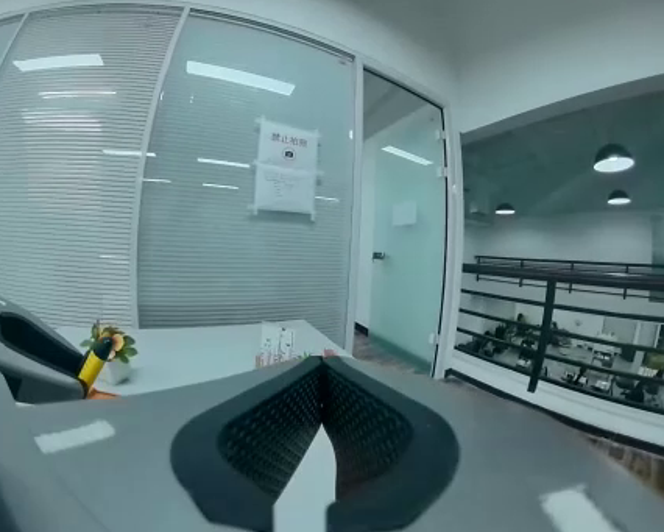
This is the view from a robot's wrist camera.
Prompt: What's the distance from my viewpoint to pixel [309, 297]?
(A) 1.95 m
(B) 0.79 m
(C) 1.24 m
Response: C

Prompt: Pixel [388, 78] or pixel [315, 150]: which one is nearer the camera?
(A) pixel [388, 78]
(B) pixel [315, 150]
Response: B

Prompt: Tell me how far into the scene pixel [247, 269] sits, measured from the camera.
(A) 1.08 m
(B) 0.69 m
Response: A

